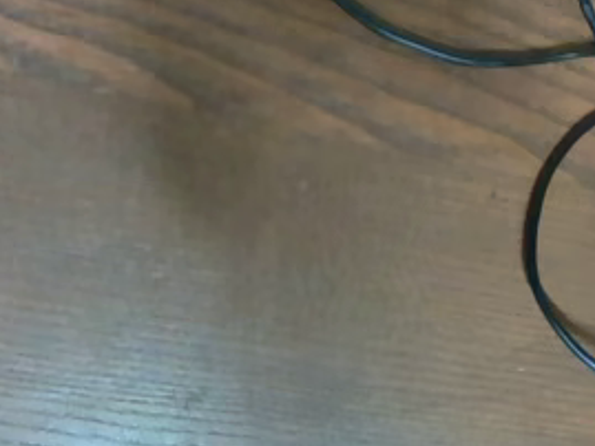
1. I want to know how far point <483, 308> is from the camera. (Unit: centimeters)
29.3 centimeters
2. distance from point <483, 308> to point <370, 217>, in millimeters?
61 millimeters
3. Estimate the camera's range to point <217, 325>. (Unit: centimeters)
28.2 centimeters
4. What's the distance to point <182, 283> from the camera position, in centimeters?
28.1 centimeters
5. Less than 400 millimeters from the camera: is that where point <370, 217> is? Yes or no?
yes
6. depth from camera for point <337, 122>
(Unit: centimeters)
29.1 centimeters
